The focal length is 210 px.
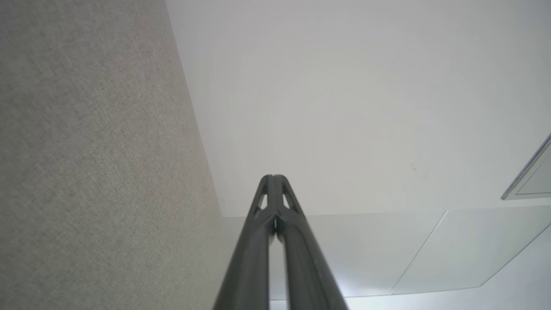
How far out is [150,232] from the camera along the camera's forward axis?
245 mm

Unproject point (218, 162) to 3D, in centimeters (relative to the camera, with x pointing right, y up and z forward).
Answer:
(-19.3, -5.1, 73.1)

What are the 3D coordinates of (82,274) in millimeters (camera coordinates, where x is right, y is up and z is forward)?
(-152, -100, 159)

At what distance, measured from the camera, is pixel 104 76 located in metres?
0.186

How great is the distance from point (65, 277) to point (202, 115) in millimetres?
517

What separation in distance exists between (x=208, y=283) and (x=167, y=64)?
1.416 feet

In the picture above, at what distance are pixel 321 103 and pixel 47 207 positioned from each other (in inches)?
21.19

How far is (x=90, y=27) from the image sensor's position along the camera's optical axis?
0.559 feet

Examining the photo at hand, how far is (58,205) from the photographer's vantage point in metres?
0.142

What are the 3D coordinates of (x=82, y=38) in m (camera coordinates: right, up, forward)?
(-0.155, 0.088, 0.163)

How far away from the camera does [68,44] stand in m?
0.151

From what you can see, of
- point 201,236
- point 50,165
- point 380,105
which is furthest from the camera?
point 380,105

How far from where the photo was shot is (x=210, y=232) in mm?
483

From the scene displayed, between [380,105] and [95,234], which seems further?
[380,105]

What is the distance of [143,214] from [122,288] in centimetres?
7.2

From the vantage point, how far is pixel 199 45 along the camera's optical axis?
51.2 centimetres

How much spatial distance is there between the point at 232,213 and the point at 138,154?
71.7 centimetres

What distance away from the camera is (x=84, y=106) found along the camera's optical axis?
0.165 meters

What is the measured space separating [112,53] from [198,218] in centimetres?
29.9

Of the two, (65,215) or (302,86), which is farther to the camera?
(302,86)

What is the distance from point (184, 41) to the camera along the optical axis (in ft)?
1.663

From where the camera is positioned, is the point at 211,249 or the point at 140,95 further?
the point at 211,249

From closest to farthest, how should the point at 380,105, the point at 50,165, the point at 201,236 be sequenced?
the point at 50,165 → the point at 201,236 → the point at 380,105
